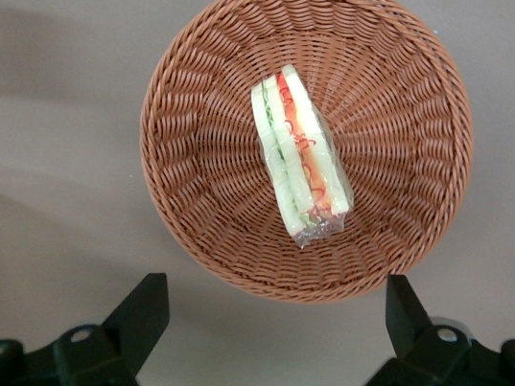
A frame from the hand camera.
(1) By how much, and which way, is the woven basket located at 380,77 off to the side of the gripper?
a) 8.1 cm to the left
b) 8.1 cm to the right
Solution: b)
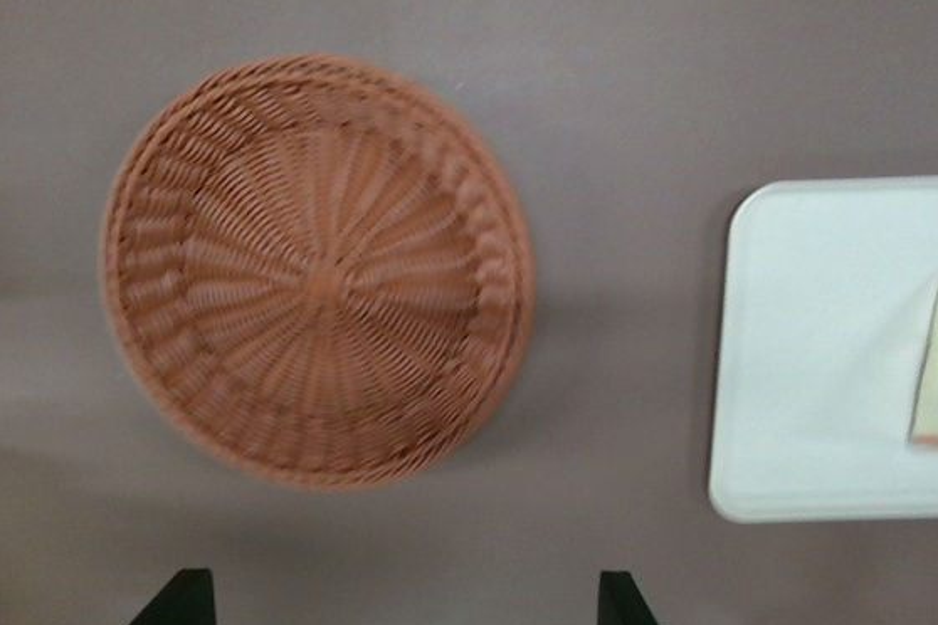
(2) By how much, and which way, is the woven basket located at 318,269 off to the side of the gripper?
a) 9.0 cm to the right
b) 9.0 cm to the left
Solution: b)
